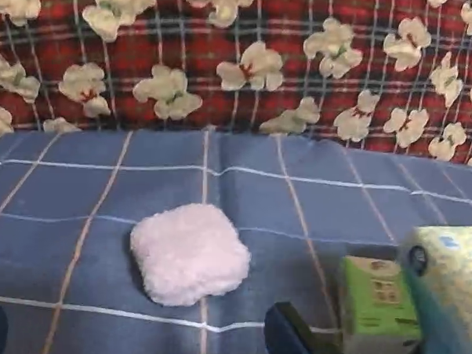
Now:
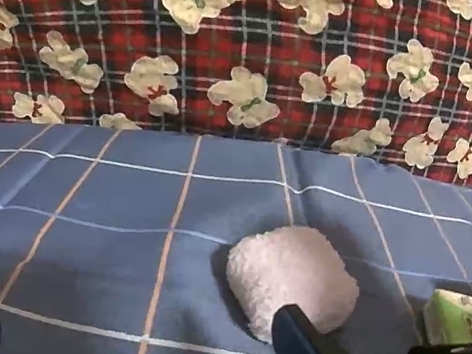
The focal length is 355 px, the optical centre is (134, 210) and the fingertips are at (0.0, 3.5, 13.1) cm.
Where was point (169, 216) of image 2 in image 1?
[92, 205]
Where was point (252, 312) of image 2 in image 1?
[144, 278]
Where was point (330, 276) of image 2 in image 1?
[219, 244]
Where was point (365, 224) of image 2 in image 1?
[282, 198]
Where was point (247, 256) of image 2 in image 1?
[143, 232]
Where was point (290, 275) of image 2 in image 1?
[179, 245]
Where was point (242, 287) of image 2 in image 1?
[138, 258]
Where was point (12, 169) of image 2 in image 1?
out of view
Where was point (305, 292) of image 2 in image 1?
[192, 259]
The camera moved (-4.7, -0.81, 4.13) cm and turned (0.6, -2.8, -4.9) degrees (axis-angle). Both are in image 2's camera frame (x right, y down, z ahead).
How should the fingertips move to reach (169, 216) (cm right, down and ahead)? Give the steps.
In image 1: (92, 205)
Lens distortion: small
Without the rotation = (92, 205) rotated by (-0.6, 2.8, 4.9) degrees = (110, 206)
Disparity in x = 110 - 169 = -59 px
Pixels from centre = 110 - 134 = -24 px
Depth = (focal length * move right - pixels from centre * move ahead) / disparity = (355 * (-4.7) - (-24) * 4.13) / (-59) = (-1668.5 - (-99.12)) / (-59) = -1569.38 / (-59) = 26.6 cm
Right of the camera = (x - centre x) * depth / focal length = (169 - 134) * 26.6 / 355 = 2.6 cm
Down from the camera = (y - centre y) * depth / focal length = (216 - 210) * 26.6 / 355 = 0.4 cm
From the fingertips = (right, down, depth) - fingertips = (2.6, 0.4, 26.6) - (0.0, 3.5, 13.1) = (2.6, -3.1, 13.5) cm
Would the fingertips close on that exact spot? no
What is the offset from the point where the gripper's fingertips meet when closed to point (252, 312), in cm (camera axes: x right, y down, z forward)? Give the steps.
In image 1: (144, 278)
Lens distortion: too large to triangulate
Depth by eye ~ 16.7 cm
Right of the camera ~ 6.0 cm
Down from the camera ~ 5.2 cm
From the fingertips = (right, down, depth) - fingertips = (6.0, 5.2, 16.7) - (0.0, 3.5, 13.1) = (6.0, 1.7, 3.6) cm
Would the fingertips close on that exact spot? no
